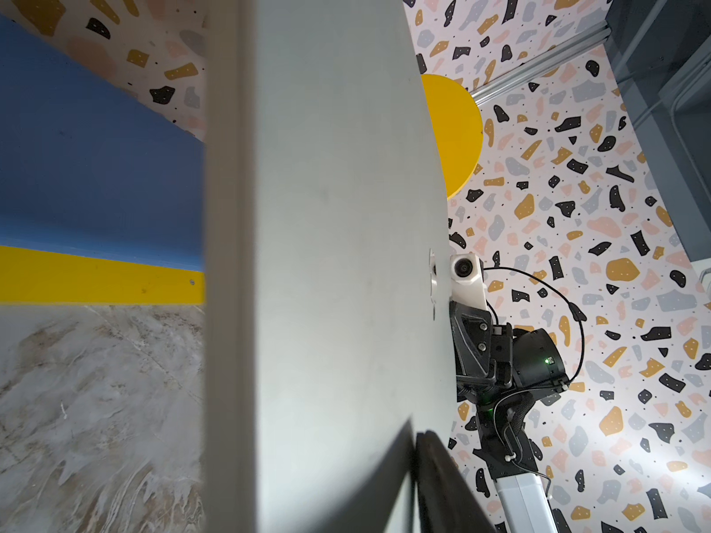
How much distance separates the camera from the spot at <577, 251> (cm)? Around 68.3 cm.
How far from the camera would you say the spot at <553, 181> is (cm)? Around 70.7 cm.
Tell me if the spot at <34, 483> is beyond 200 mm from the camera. Yes.
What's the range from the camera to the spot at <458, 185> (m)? Around 0.434 m.
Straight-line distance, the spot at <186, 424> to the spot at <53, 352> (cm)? Around 18.4 cm.
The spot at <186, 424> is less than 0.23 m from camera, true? No.
